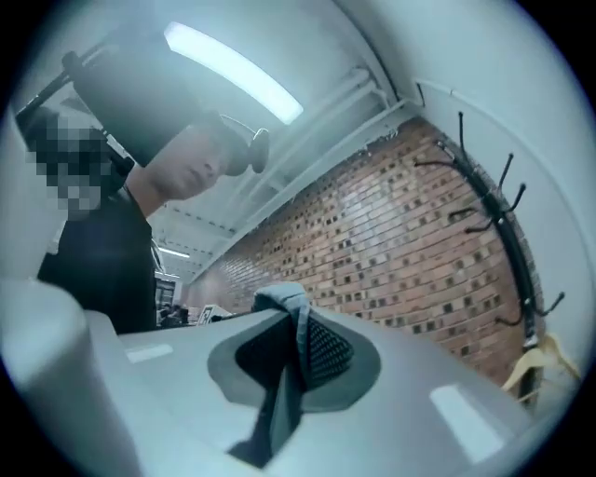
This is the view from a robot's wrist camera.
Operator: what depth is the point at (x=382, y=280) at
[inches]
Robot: I'd estimate 29.2in.
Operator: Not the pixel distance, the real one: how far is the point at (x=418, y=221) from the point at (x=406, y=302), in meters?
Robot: About 0.473m, straight-line.
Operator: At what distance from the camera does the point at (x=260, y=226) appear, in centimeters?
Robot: Roughly 203.8cm.
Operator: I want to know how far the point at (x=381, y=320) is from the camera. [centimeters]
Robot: About 66.7cm.
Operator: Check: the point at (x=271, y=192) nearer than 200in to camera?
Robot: yes
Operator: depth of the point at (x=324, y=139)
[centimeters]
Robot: Its depth is about 149.7cm.
